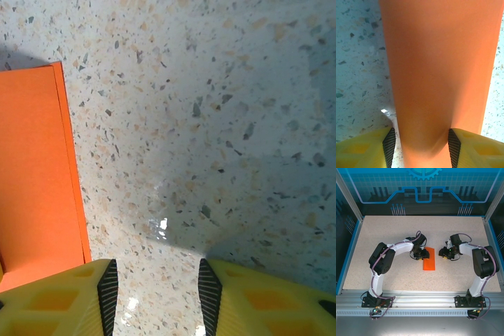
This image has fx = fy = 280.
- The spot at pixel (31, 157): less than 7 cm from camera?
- nope
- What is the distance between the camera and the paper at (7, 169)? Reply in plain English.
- I'd say 12.8 cm.
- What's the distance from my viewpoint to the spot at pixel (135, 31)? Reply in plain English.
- About 8.4 cm.
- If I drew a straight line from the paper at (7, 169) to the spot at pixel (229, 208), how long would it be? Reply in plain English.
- I'd say 10.7 cm.
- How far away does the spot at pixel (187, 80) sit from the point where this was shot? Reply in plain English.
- It's roughly 7.9 cm from the lens.
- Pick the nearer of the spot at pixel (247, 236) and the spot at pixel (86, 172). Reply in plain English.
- The spot at pixel (247, 236) is the nearer one.
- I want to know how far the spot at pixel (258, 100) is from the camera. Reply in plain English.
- It's about 7.1 cm away.
